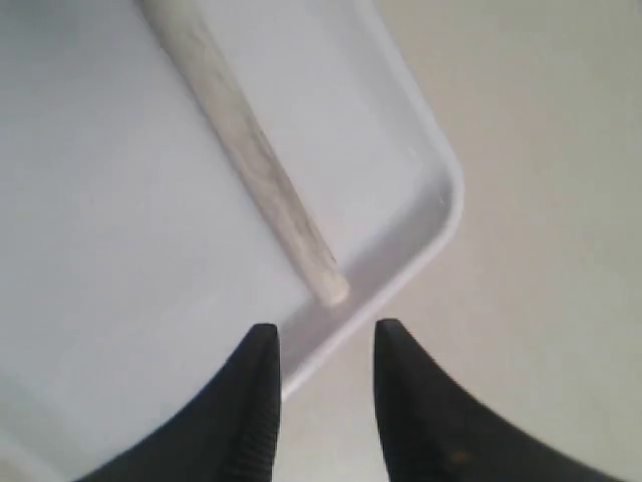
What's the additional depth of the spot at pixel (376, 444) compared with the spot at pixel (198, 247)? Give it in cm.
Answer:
Approx. 4.5 cm
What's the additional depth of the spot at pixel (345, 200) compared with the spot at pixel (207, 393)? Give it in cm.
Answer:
Approx. 11.7 cm
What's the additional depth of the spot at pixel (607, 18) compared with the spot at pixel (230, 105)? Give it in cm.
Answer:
Approx. 8.0 cm
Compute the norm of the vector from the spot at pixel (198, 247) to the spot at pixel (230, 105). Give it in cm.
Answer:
Approx. 5.2 cm
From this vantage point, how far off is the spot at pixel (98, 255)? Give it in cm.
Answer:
Approx. 16.7 cm
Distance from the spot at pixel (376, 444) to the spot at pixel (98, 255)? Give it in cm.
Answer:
Approx. 14.6 cm
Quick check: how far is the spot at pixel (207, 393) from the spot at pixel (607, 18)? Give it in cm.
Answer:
Approx. 27.5 cm
